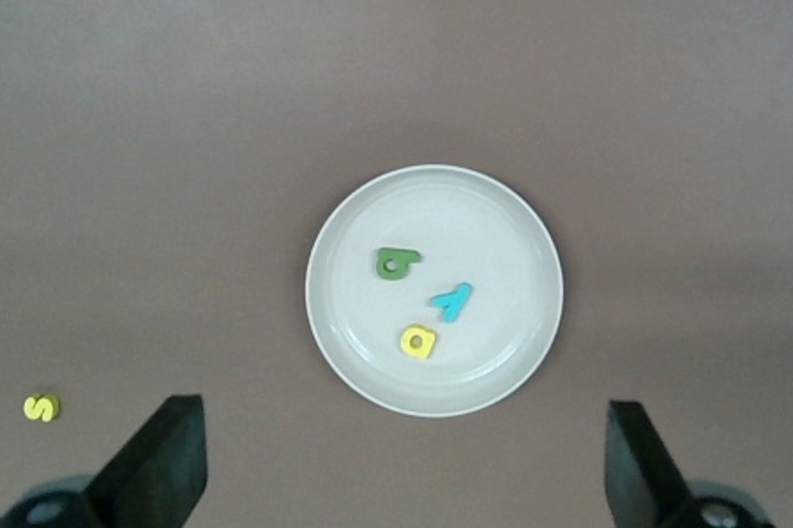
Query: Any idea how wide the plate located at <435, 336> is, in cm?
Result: 19.8 centimetres
